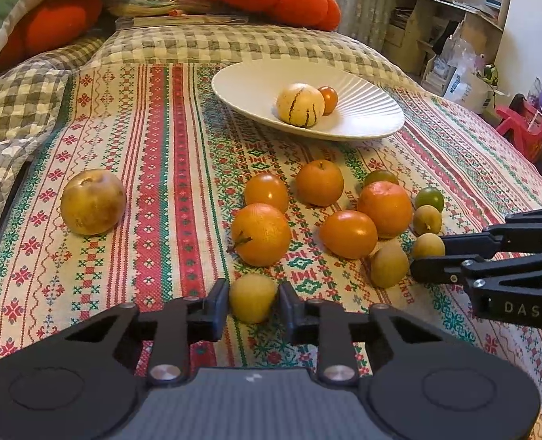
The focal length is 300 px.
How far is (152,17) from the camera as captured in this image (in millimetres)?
426

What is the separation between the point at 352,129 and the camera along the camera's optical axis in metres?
0.292

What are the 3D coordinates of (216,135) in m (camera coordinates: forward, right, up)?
(0.288, -0.055, 0.086)

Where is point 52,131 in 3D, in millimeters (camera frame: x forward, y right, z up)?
(263, -253, 104)

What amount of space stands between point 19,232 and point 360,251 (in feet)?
0.846

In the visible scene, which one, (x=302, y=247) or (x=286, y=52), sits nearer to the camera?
(x=302, y=247)

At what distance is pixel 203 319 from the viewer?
101 millimetres

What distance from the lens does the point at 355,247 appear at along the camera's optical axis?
185mm

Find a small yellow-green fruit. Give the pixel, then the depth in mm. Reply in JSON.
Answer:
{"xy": [253, 298], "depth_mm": 142}

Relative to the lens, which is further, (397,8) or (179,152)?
(397,8)

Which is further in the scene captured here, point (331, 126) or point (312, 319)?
point (331, 126)

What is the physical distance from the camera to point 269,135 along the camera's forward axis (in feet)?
0.948

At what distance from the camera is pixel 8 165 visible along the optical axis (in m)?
0.174

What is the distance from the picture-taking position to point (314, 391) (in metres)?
0.055

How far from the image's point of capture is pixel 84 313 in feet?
0.474

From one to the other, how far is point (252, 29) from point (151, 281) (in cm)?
44.7

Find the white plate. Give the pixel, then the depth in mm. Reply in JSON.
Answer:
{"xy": [245, 78], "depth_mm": 327}

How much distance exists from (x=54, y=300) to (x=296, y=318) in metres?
0.149

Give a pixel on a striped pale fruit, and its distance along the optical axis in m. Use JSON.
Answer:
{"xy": [301, 103], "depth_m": 0.281}

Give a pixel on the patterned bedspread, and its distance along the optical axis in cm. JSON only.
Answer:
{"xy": [151, 169], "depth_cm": 24.0}

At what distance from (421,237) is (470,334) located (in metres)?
0.080
